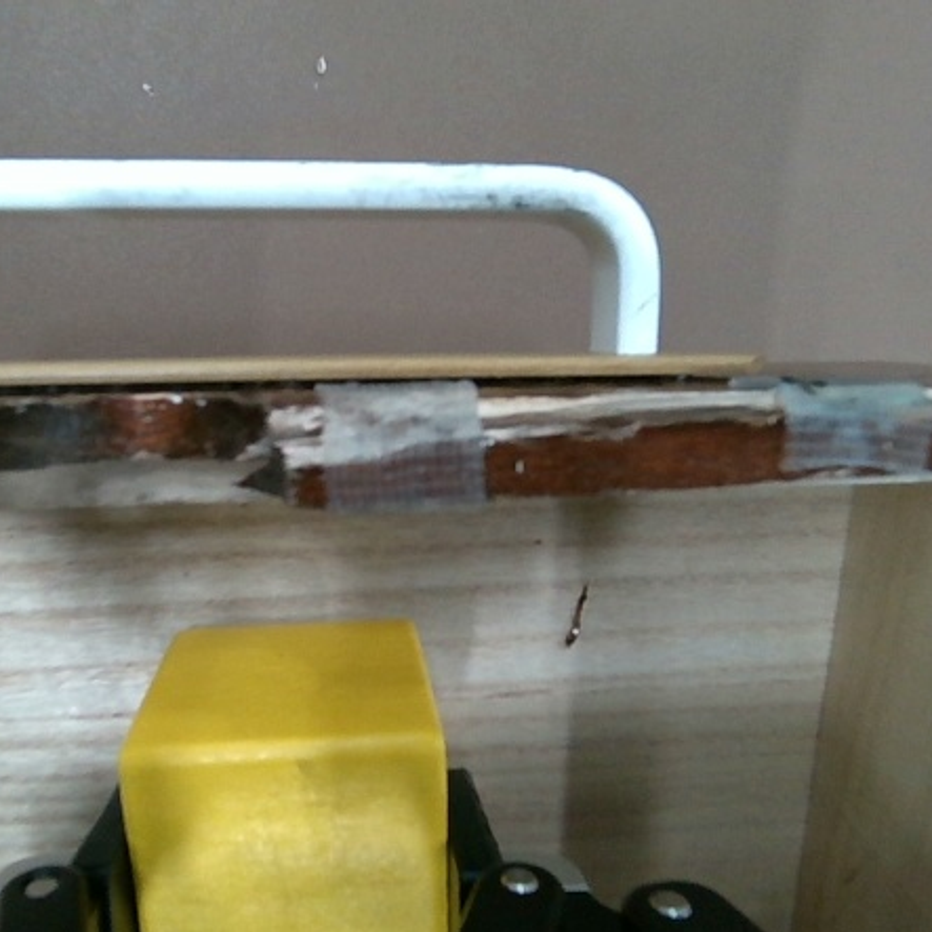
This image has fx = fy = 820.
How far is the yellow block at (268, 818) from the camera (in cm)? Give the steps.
Physical size ≈ 5.1 cm
Endpoints: (125, 830), (446, 804)
Apparent size = sqrt((446 - 125)^2 + (830 - 804)^2) = 322 px
Distance from the camera = focal length * physical size / apparent size = 820 * 5.1 / 322 = 13.0 cm
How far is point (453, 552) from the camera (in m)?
0.174
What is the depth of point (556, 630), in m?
0.181
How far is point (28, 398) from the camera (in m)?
0.111
